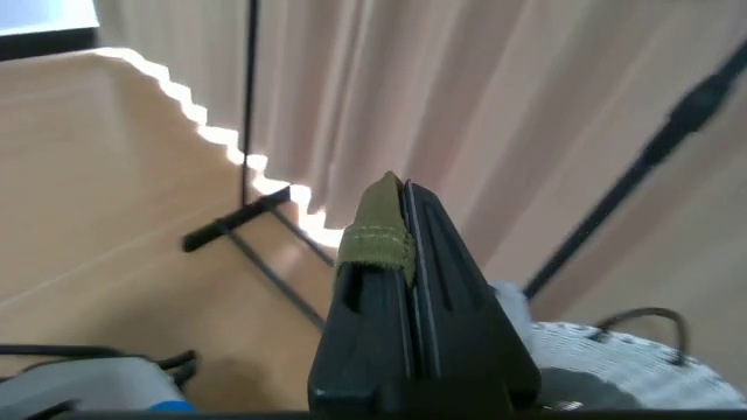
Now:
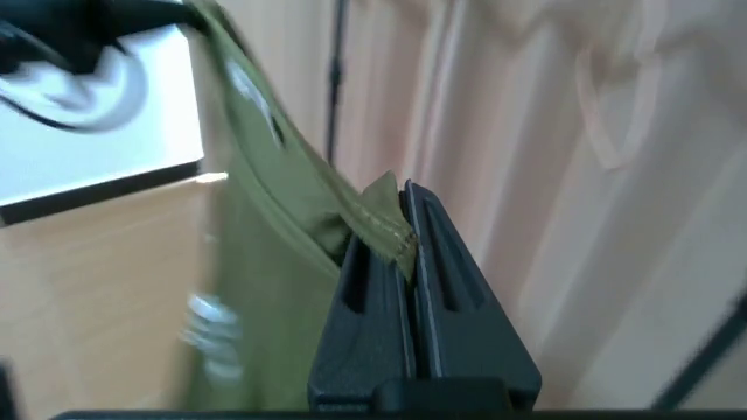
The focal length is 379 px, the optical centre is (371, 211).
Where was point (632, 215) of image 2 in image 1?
[562, 92]
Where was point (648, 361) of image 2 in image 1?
[552, 235]
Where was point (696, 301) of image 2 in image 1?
[602, 178]
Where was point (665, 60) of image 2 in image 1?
out of view
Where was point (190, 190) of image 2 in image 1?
[88, 64]
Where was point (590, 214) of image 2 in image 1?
[523, 90]
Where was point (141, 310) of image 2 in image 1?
[35, 192]
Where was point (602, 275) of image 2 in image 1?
[526, 155]
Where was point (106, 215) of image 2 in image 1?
out of view
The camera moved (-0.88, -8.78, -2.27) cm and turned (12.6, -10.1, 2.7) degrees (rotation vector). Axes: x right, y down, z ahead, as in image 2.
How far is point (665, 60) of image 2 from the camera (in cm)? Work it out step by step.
Same point in image 1: out of view, so can't triangulate
Depth by eye ≈ 50.8 cm
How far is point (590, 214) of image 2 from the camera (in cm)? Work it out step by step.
Same point in image 1: (523, 90)
Lens distortion: small
With the camera's turn undone = (523, 90) rotated by (-12.6, 10.1, -2.7) degrees = (593, 162)
Parallax in y = 162 − 214 = -52 px
Pixels from centre = 162 − 211 = -49 px
Depth = (focal length × move down − pixels from centre × move ahead) ÷ parallax = (379 × (-8.78) − (-49) × (-2.27)) ÷ (-52) = (-3327.62 − 111.23) ÷ (-52) = -3438.85 ÷ (-52) = 66.1 cm
